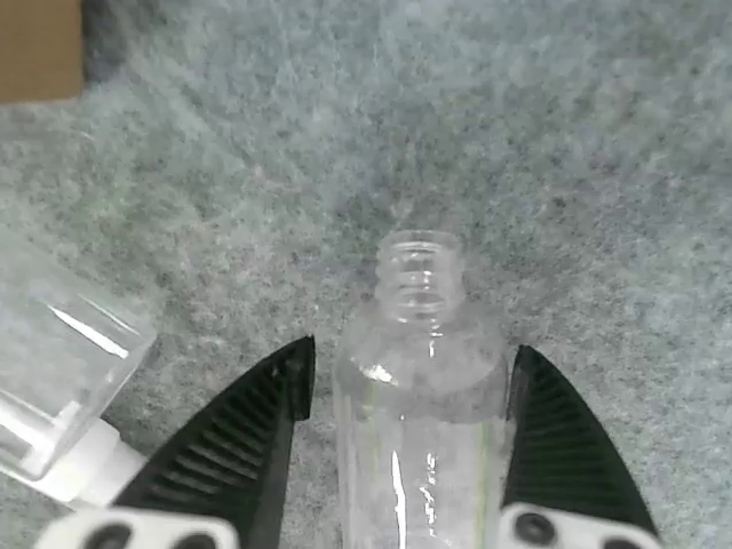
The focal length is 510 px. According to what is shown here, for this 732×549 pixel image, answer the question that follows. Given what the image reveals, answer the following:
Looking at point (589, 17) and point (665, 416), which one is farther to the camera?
point (665, 416)

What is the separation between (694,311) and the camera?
14.4 centimetres

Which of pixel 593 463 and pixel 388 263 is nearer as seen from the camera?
pixel 593 463

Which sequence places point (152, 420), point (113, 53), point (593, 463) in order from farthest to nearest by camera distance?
point (152, 420) > point (113, 53) > point (593, 463)

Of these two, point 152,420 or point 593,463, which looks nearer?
point 593,463

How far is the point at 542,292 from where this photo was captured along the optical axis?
141mm

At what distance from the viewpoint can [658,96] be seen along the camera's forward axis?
12.2 centimetres

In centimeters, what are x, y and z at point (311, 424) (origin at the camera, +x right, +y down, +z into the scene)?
(-1.9, 4.5, 15.5)

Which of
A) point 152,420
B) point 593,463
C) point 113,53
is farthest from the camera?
point 152,420

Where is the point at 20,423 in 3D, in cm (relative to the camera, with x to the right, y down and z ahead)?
(-10.7, 4.5, 15.5)

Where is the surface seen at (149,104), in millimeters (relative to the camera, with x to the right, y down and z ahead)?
(-53, -40, 122)

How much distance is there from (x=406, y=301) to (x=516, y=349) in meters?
0.041

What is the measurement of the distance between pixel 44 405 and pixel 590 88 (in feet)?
0.567

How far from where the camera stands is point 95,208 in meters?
0.131

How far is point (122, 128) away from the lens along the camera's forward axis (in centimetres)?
12.4

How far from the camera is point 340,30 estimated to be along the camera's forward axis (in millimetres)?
116

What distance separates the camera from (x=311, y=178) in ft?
0.422

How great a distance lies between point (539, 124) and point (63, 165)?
0.116 metres

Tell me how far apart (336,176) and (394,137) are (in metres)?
0.017

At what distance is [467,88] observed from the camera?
0.121 m

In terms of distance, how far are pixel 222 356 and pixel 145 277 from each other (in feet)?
0.099

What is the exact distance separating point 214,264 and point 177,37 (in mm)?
55

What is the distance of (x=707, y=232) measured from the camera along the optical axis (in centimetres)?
13.5
